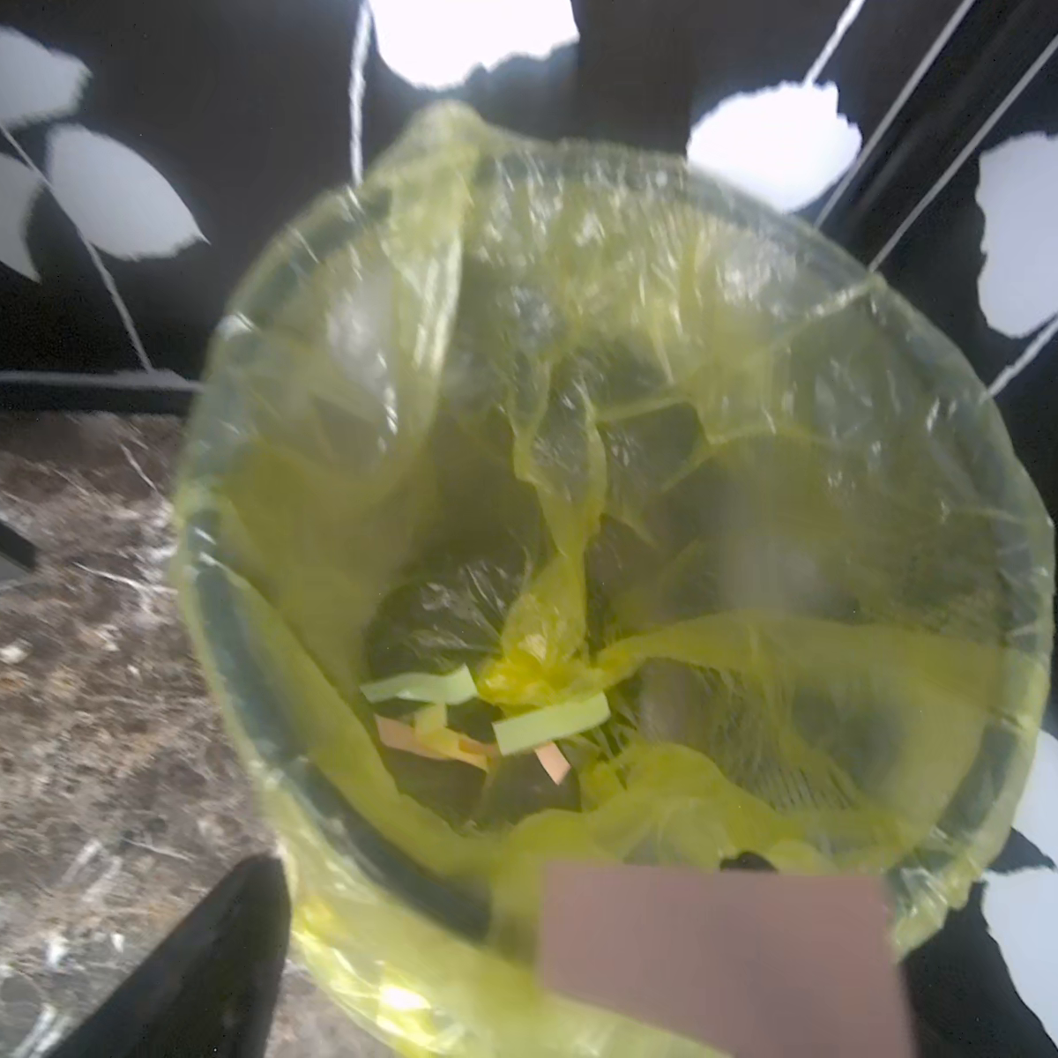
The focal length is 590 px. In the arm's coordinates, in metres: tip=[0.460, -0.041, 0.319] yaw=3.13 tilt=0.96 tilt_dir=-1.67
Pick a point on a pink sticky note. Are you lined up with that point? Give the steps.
Pink sticky note: pixel (718, 953)
Going straight down, the gripper lands at: (437, 879)
Gap right in the picture ≈ 0.026 m
Gap up in the picture ≈ -0.008 m
Picture right, in the arm's axes = (cos(yaw), sin(yaw)) = (cos(3.13), sin(3.13)) = (-1.000, 0.012)
Picture up, in the arm's axes = (-sin(yaw), cos(yaw)) = (-0.012, -1.000)
Move = gap right × picture right + gap up × picture up = 0.026 × (-1.000, 0.012) + (-0.008) × (-0.012, -1.000) = (-0.026, 0.008) m
Target = tip + move = (0.460, -0.041) + (-0.026, 0.008) = (0.434, -0.033) m
Distance to move = √((-0.026)² + 0.008²) = 0.027 m
Lined up (within 0.02 m)? 0.027 ≥ 0.02, so no
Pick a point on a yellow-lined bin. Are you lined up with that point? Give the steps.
Yellow-lined bin: pixel (937, 438)
Going straight down, the gripper lands at: (437, 879)
Gap right in the picture ≈ 0.144 m
Gap up in the picture ≈ 0.115 m
Picture right, in the arm's axes = (cos(yaw), sin(yaw)) = (cos(3.13), sin(3.13)) = (-1.000, 0.012)
Picture up, in the arm's axes = (-sin(yaw), cos(yaw)) = (-0.012, -1.000)
Move = gap right × picture right + gap up × picture up = 0.144 × (-1.000, 0.012) + 0.115 × (-0.012, -1.000) = (-0.145, -0.113) m
Target = tip + move = (0.460, -0.041) + (-0.145, -0.113) = (0.315, -0.154) m
Distance to move = √((-0.145)² + (-0.113)²) = 0.184 m
Lined up (within 0.02 m)? 0.184 ≥ 0.02, so no
